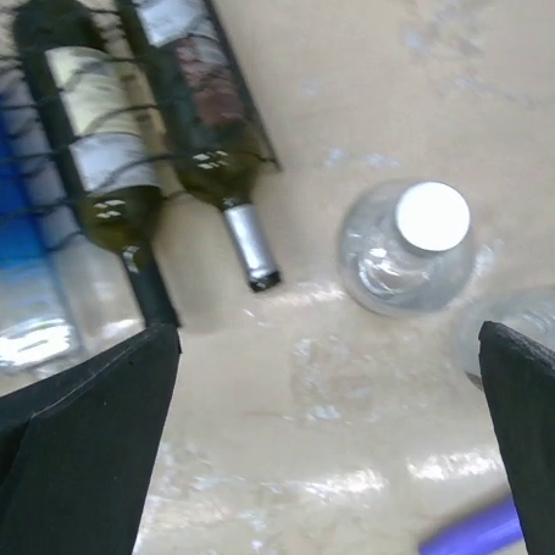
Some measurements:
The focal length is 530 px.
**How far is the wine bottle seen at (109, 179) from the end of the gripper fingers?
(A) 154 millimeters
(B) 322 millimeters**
B

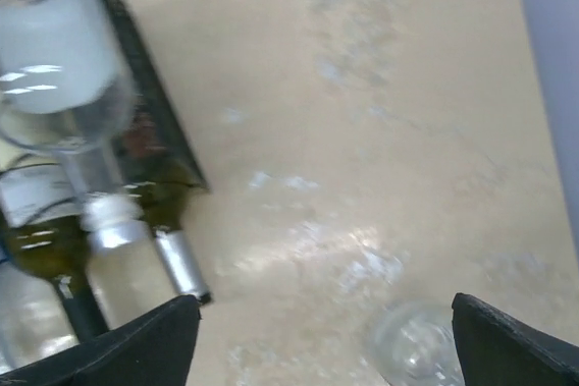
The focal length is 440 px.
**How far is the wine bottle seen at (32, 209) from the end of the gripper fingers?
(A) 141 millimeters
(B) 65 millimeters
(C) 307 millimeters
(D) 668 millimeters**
C

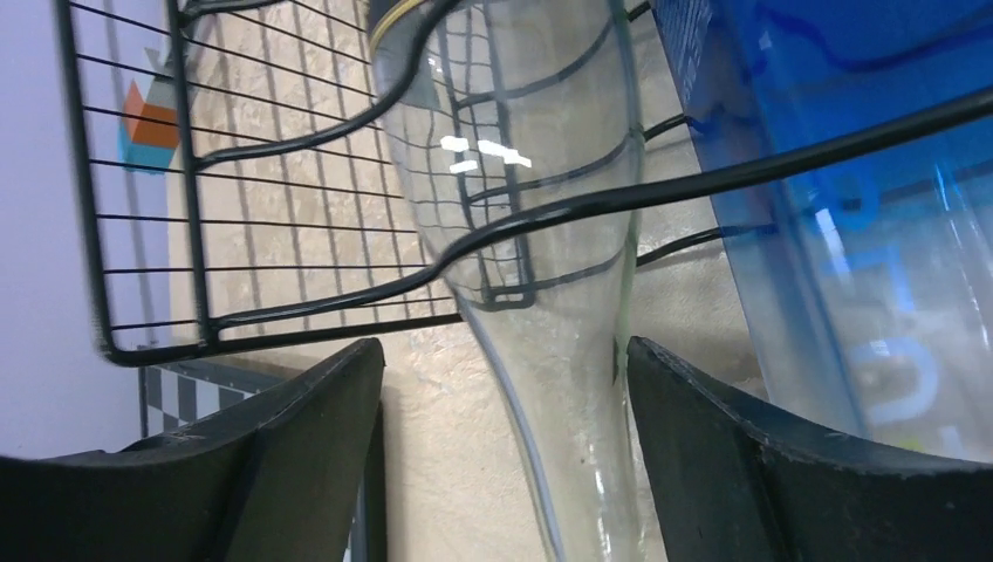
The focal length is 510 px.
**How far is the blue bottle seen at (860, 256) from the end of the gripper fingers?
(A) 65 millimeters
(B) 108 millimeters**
B

